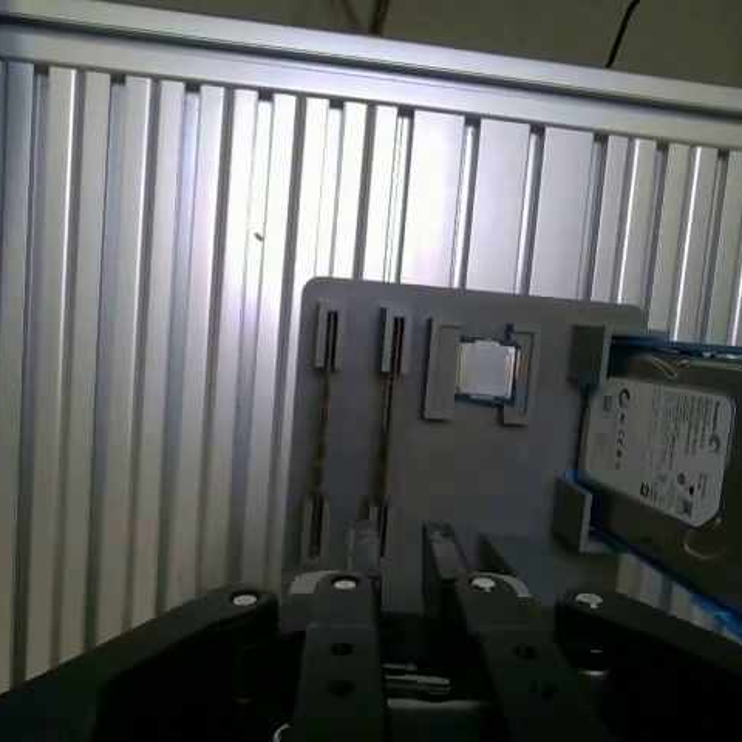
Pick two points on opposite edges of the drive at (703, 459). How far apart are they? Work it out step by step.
True span ≈ 10.1 cm
Edges: (686, 584), (718, 357)
Apparent span = √((718 - 686)² + (584 - 357)²) = 229 px
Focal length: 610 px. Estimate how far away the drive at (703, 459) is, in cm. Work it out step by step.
Distance from the camera = focal length · true span / apparent span = 610 · 10.1 / 229 = 26.9 cm
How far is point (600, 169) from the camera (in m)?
0.364
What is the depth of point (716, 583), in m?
0.251
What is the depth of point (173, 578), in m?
0.359
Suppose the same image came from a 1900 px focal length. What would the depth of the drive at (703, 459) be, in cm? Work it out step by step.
Distance from the camera = focal length · true span / apparent span = 1900 · 10.1 / 229 = 83.8 cm
